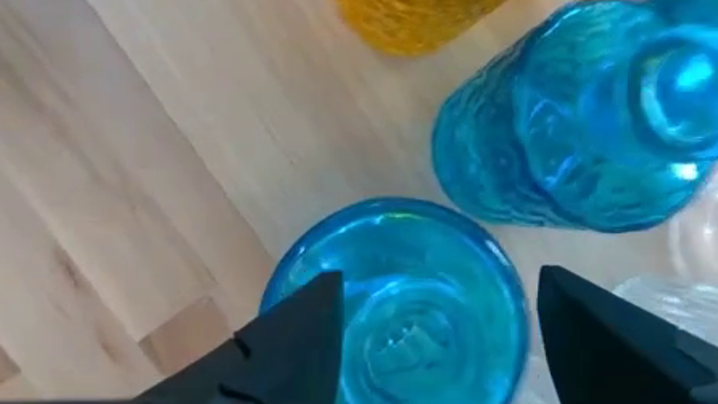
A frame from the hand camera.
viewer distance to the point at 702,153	11.7 cm
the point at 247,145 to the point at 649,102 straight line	14.0 cm
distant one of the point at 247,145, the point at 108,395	the point at 108,395
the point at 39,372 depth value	23.5 cm
